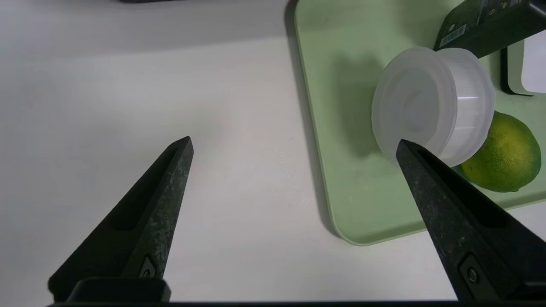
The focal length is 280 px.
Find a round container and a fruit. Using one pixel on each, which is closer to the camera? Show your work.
Round container: at (433, 105), depth ≈ 21.2 cm
Fruit: at (501, 167), depth ≈ 25.6 cm
Depths: 21.2 < 25.6
Closer: round container
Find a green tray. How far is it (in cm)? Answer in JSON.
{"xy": [355, 32], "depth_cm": 29.8}
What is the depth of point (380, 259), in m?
0.284
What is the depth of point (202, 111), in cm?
26.5
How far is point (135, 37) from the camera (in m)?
0.259
